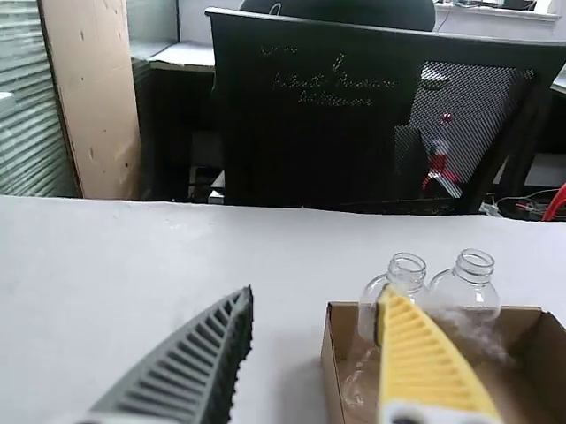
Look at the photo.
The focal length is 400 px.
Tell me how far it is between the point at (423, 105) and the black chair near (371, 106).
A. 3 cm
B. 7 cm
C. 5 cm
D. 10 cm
B
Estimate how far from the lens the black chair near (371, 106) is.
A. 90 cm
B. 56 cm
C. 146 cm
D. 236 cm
B
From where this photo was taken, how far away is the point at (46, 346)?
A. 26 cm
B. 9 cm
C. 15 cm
A
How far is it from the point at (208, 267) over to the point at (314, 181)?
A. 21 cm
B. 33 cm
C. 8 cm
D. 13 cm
B
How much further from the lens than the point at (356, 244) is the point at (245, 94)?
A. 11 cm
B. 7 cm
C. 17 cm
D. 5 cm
C
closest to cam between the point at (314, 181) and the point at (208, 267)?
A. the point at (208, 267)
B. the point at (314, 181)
A
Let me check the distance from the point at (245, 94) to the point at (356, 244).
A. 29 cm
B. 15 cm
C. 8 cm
A
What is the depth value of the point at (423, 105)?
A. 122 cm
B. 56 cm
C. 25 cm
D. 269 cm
B
